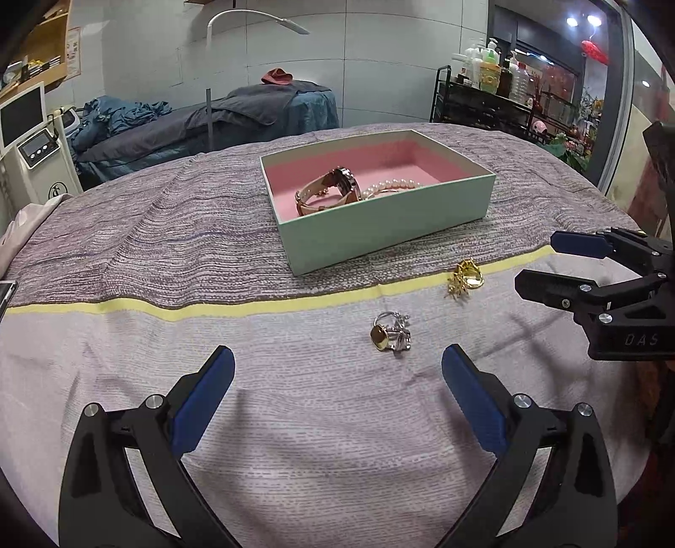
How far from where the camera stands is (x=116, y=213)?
0.269 m

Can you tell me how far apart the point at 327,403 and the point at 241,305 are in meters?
0.090

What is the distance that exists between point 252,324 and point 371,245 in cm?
10.5

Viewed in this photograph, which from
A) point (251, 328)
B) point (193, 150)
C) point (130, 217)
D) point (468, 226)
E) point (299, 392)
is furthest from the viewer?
point (193, 150)

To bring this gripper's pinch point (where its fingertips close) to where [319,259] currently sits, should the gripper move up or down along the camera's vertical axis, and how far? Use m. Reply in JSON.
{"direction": "up", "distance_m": 0.044}

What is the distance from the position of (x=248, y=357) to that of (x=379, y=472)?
9.6 centimetres

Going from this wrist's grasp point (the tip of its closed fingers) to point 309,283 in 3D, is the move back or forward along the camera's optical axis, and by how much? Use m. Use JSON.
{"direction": "forward", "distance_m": 0.056}

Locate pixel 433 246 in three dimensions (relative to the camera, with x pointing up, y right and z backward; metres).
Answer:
(0.021, 0.080, -0.204)

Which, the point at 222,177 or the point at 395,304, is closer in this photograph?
the point at 395,304

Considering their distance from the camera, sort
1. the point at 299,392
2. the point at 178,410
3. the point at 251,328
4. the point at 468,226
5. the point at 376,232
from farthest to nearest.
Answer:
the point at 468,226
the point at 376,232
the point at 251,328
the point at 299,392
the point at 178,410

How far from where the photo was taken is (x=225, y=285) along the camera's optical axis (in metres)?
0.183

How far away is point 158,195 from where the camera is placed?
29.2 centimetres

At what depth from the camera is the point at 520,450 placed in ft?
0.137

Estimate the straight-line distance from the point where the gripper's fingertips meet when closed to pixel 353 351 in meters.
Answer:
0.020

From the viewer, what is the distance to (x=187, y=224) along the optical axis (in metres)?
0.240

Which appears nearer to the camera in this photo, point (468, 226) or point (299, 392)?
point (299, 392)

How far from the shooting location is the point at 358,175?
298 mm

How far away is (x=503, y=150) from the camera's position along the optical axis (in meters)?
0.372

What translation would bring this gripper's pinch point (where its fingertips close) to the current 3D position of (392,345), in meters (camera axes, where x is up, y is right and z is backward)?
(-0.008, 0.033, -0.015)

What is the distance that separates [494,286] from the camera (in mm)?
167

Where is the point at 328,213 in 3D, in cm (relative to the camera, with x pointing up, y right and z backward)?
(3.8, -0.5, -16.4)

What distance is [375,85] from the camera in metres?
1.095

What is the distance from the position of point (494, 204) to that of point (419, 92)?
121.1cm

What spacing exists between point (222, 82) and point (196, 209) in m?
1.567

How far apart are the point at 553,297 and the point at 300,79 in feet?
5.040

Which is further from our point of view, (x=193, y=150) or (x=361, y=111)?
(x=361, y=111)

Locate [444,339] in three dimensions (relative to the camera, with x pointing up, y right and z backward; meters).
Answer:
(-0.040, 0.065, -0.143)
